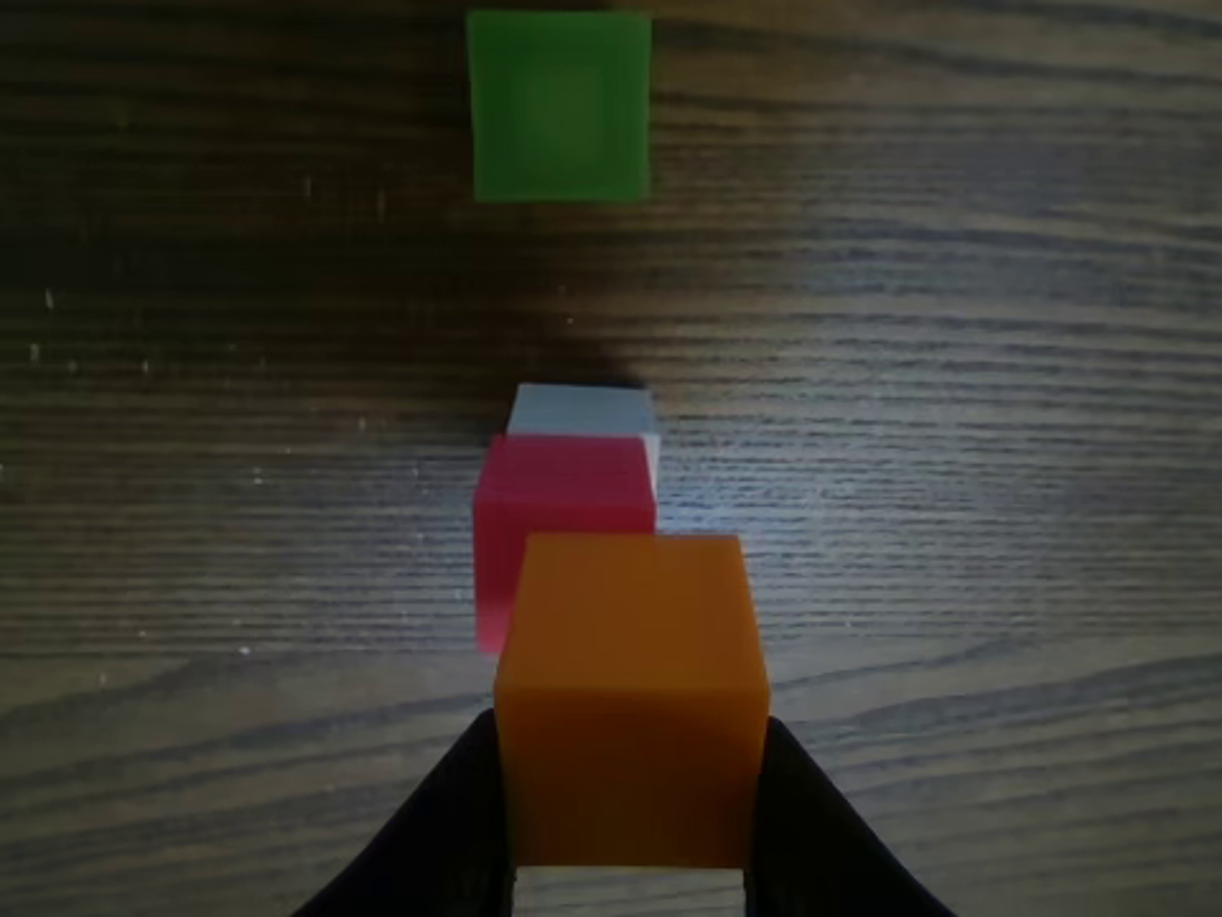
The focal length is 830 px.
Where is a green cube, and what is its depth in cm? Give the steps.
Pixel: (561, 105)
Edges: (472, 105), (650, 105)
Size in pixels = 650 - 472 = 178 px
Physical size: about 2.6 cm
Distance from the camera = focal length * physical size / size in pixels = 830 * 2.6 / 178 = 12.1 cm
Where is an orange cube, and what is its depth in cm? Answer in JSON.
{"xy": [630, 678], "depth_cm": 8.0}
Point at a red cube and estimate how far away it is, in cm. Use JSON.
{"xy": [563, 505], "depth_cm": 11.3}
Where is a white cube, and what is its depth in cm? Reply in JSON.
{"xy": [584, 411], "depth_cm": 15.0}
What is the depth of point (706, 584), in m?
0.093
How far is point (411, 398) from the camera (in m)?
0.162
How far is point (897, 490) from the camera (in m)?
0.173
